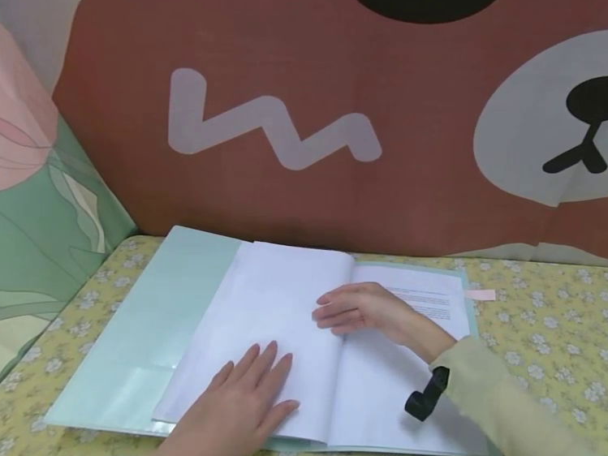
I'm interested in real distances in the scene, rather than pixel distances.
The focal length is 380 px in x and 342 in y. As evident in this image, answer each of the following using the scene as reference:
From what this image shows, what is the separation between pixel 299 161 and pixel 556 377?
496mm

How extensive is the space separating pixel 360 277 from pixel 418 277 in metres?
0.100

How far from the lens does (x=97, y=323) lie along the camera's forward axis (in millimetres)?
644

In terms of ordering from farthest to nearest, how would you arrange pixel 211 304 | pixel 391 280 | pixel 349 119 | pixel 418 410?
pixel 391 280 → pixel 211 304 → pixel 349 119 → pixel 418 410

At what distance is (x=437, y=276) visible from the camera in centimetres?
63.2

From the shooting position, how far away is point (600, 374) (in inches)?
18.73

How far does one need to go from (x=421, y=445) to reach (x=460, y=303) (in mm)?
239

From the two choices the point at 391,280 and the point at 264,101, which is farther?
the point at 391,280

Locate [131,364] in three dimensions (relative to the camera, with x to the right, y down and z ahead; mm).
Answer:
(-199, 179, 510)

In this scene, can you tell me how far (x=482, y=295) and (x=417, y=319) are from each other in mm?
234

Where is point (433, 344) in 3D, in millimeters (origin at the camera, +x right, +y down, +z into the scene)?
(142, 145, 410)

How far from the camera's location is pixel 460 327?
551mm

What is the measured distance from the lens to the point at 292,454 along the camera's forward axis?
457 mm

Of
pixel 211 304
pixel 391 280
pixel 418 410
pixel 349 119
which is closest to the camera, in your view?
pixel 418 410

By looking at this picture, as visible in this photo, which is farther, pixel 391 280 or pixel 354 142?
pixel 391 280

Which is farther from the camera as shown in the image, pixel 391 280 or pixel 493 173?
pixel 391 280

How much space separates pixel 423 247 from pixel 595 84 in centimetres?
37.2

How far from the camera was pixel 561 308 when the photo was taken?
56.5cm

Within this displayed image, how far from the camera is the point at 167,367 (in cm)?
50.1

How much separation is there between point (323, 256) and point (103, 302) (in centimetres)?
34.3

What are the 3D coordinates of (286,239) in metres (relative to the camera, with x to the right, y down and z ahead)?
(-0.028, 0.022, 0.673)

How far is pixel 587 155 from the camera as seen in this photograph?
0.488 metres

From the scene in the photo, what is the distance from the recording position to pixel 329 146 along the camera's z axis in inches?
21.01
